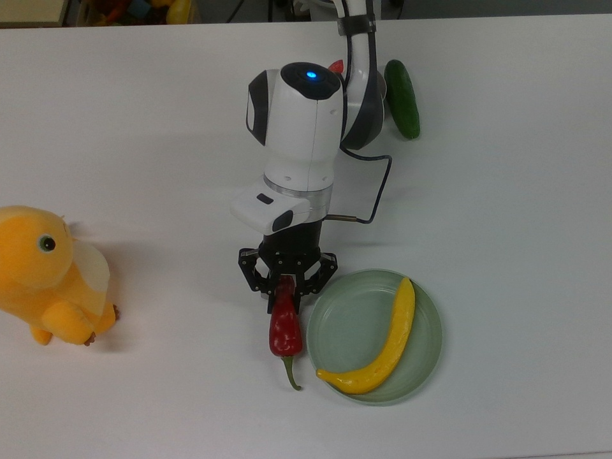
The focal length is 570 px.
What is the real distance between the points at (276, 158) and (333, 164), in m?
0.071
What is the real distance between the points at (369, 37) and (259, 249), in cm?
31.5
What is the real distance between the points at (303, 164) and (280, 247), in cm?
12.8
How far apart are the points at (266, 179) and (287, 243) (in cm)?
8.8
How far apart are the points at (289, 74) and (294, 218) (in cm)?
16.8
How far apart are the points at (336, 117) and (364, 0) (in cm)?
17.9
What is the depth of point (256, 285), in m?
0.789
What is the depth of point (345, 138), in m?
0.762
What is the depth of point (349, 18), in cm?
72.9
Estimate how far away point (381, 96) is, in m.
0.763
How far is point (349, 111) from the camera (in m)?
0.736
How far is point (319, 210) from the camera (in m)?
0.710
